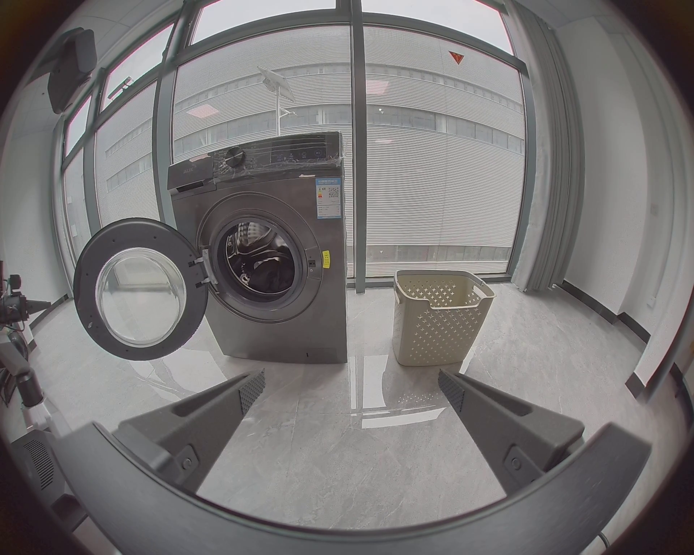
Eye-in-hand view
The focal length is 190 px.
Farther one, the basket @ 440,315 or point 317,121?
point 317,121
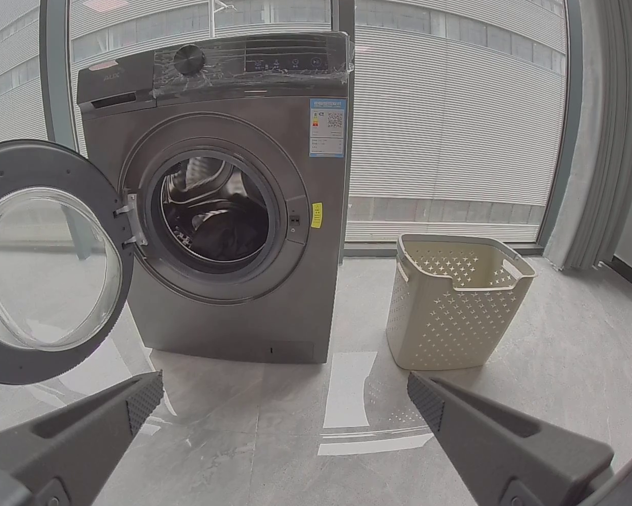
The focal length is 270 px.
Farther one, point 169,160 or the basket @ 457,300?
the basket @ 457,300
